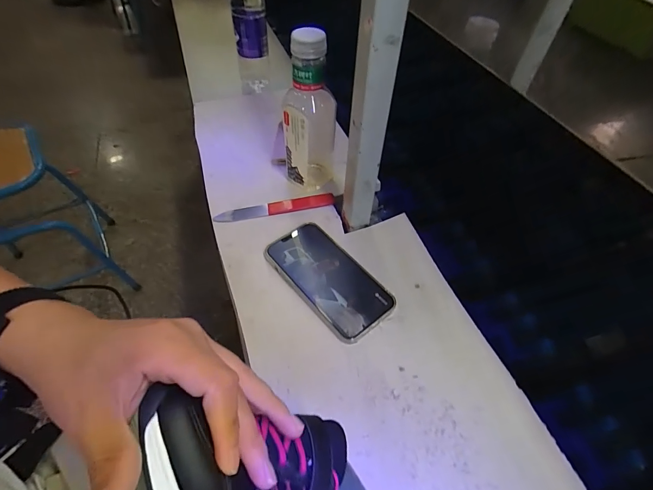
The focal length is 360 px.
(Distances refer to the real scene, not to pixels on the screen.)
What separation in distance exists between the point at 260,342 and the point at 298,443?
0.520 ft

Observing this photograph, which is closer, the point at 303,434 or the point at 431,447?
the point at 303,434

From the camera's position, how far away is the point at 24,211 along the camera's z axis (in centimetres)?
143.9

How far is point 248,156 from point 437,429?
45.5cm

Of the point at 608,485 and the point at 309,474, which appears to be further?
the point at 608,485

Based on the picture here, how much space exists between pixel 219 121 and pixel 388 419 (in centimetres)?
55.0

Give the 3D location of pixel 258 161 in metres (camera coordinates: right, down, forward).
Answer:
(-0.107, -0.131, 0.569)

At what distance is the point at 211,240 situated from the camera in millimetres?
1426

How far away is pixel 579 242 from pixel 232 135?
0.571 m

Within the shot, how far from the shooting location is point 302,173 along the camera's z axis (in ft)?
1.688

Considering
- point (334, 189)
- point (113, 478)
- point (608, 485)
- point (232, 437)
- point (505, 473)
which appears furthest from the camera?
point (334, 189)

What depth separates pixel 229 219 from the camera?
19.64 inches

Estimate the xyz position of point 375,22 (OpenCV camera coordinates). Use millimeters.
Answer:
(40, -181, 294)

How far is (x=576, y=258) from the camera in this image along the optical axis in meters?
0.536

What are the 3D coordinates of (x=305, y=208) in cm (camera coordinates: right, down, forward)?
(-3.0, -5.1, 51.2)

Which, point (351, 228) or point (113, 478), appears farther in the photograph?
point (351, 228)

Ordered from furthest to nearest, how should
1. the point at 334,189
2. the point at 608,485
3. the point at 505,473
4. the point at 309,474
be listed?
the point at 334,189
the point at 608,485
the point at 505,473
the point at 309,474

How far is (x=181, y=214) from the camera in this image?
58.26 inches

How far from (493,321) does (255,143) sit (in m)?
0.448

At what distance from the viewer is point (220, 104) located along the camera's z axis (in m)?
0.694

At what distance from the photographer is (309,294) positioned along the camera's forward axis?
16.44 inches

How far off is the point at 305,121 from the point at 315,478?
38.1 centimetres

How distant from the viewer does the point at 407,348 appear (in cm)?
39.1
